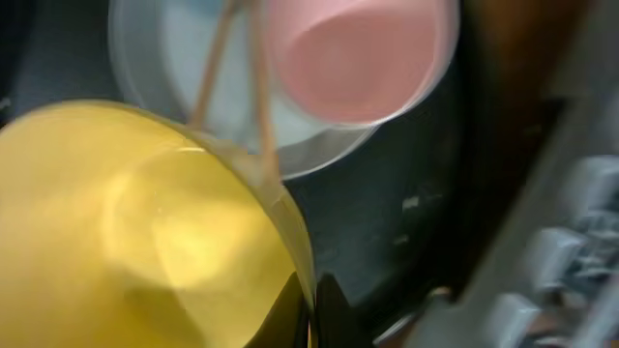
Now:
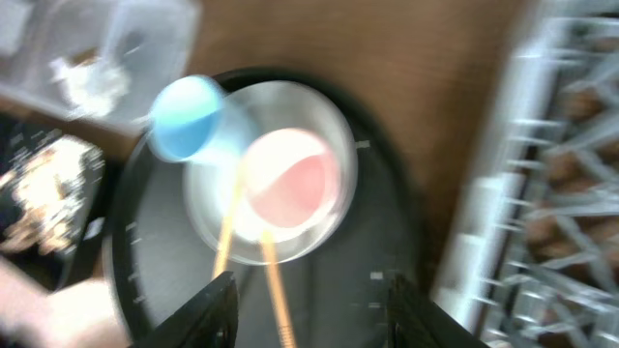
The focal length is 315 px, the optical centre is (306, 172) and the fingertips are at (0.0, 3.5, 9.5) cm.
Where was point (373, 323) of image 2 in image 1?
[398, 261]
